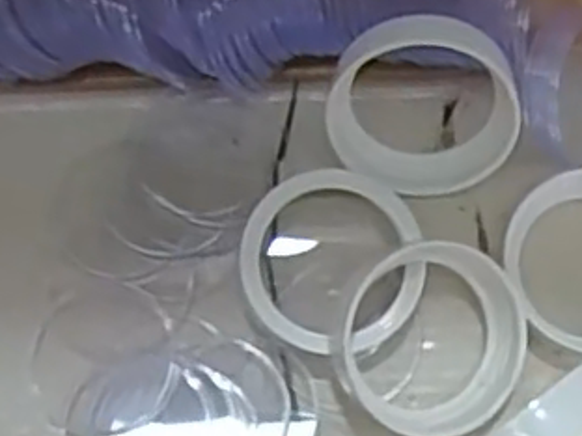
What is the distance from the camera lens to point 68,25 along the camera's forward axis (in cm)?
30.8

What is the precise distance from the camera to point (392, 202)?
0.310m

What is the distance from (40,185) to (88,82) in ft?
0.124

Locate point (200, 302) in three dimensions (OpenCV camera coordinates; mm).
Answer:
(-27, 25, 317)

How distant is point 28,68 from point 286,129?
7.9 cm

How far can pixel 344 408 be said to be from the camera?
311 mm

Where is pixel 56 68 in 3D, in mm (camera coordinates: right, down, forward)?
(-69, -44, 316)

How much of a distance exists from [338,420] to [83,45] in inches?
5.15

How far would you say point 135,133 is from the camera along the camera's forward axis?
33.3cm

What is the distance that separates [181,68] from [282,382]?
9.6 cm

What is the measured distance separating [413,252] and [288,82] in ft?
0.242

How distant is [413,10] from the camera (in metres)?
0.294

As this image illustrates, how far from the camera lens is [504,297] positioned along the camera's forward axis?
304 millimetres

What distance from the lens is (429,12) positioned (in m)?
0.295

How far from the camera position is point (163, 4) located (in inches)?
11.66

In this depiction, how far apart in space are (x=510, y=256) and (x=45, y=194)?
0.458ft

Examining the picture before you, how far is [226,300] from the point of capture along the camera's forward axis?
12.50 inches

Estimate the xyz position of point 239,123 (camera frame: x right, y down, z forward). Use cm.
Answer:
(-1.6, -2.9, 33.6)

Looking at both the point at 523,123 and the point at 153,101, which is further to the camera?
the point at 153,101

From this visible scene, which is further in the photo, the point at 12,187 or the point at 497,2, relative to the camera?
the point at 12,187
